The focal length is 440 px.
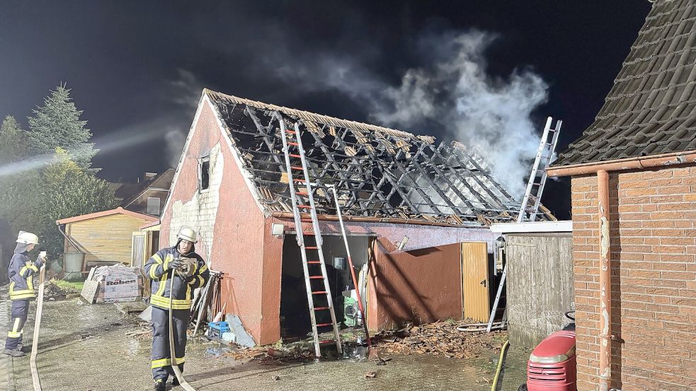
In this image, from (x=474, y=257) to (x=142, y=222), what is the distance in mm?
17901

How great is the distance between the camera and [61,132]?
123ft

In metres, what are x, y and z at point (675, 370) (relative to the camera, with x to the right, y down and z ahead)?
(2.84, 1.51, 3.82)

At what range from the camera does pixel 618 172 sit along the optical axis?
4254 millimetres

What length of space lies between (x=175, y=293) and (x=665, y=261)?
18.2 feet

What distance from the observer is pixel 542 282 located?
864cm

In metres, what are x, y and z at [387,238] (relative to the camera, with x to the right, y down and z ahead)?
(0.93, 1.02, 10.38)

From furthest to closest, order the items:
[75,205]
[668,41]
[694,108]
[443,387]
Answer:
1. [75,205]
2. [443,387]
3. [668,41]
4. [694,108]

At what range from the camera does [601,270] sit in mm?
4164

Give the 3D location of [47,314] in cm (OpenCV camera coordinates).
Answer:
(-822, 326, 1208)

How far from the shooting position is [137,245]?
18.0 m

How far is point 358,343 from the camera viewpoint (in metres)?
8.93

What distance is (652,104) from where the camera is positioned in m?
4.46

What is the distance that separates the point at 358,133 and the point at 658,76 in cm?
969

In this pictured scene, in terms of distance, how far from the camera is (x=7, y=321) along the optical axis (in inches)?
432

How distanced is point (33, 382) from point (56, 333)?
4056 millimetres

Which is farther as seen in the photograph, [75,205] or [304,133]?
[75,205]

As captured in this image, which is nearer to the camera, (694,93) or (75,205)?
(694,93)

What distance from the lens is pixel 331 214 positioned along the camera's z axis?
9.67 meters

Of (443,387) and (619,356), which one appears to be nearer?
(619,356)

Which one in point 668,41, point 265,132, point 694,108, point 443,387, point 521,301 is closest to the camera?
point 694,108

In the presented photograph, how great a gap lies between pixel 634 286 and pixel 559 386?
1.20m

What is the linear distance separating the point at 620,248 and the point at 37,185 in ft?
118
